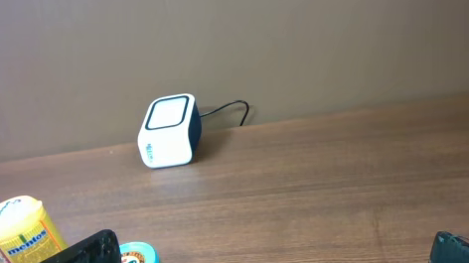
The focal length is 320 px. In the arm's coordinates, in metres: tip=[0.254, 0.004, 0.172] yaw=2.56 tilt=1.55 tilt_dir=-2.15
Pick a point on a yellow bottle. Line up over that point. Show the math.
Yellow bottle: pixel (18, 233)
Spot straight below the gripper: below the image
Offset right in the image ≈ -0.279 m
Offset up in the image ≈ 0.165 m
Image right, in the arm's axes = (cos(yaw), sin(yaw)) = (cos(2.56), sin(2.56)) = (-0.836, 0.549)
Image up, in the arm's axes = (-sin(yaw), cos(yaw)) = (-0.549, -0.836)
Move = offset right × image right + offset up × image up = -0.279 × (-0.836, 0.549) + 0.165 × (-0.549, -0.836) = (0.143, -0.291) m
Goal = tip + move = (0.254, 0.004) + (0.143, -0.291) = (0.397, -0.287) m
Length of the move = √(0.143² + (-0.291)²) = 0.324 m
Already lined up (within 0.02 m)? 0.324 ≥ 0.02, so no
